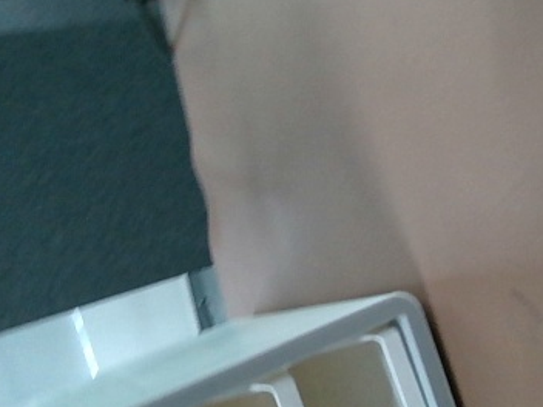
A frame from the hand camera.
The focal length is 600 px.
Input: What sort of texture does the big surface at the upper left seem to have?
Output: It looks slightly rough and speckled, a bit like felt or carpet.
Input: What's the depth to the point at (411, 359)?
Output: 32.4 cm
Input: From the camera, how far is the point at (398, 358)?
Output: 32.0 cm
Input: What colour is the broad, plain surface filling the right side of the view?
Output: It is a pinkish beige.
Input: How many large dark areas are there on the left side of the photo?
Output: There is one large dark area on the left.
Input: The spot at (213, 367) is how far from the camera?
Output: 29.5 cm
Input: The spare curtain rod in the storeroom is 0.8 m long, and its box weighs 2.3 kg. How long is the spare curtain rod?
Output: The spare curtain rod is 0.8 m long.
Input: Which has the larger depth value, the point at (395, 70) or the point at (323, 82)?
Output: The point at (323, 82)
